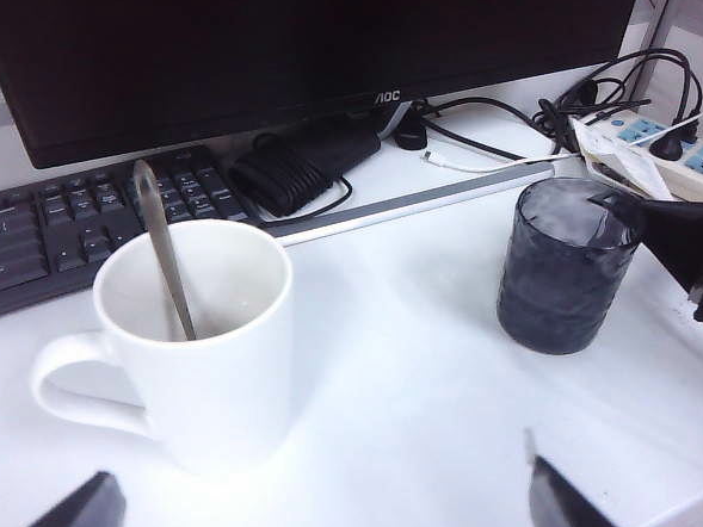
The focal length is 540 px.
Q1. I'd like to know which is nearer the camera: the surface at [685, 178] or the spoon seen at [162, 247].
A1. the spoon seen at [162, 247]

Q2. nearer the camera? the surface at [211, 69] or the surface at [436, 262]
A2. the surface at [211, 69]

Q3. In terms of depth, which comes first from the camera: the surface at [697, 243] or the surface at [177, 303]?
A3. the surface at [177, 303]

